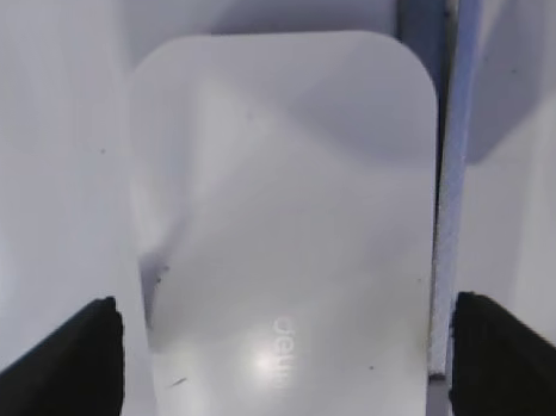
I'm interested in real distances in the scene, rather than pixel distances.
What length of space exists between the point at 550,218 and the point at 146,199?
10.2 cm

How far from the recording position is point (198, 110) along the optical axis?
0.11 meters

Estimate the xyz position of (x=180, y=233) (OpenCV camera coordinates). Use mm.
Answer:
(-20, 5, 118)

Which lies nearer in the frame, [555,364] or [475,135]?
[555,364]

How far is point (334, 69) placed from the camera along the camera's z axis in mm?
108

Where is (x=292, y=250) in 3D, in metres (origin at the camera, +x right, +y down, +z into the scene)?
(0.003, 0.009, 0.118)

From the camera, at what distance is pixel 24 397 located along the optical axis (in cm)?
8.1

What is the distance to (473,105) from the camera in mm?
140

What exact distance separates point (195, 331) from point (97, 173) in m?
0.05

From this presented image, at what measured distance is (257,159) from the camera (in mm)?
113

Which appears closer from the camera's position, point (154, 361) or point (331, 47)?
point (331, 47)

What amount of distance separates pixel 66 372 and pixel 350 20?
93mm

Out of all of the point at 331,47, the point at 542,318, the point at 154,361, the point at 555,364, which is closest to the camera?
the point at 555,364

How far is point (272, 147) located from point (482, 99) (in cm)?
5.9

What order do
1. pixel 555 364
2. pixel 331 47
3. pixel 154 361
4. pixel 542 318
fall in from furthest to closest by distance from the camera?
pixel 542 318
pixel 154 361
pixel 331 47
pixel 555 364

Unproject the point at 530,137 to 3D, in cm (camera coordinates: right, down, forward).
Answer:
(6.2, -1.7, 14.3)

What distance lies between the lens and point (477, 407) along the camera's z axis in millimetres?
102

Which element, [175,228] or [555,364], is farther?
[175,228]

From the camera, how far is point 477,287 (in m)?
0.16

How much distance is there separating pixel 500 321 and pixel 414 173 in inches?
1.23

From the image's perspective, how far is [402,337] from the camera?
125 millimetres

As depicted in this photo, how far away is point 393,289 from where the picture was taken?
0.396 ft
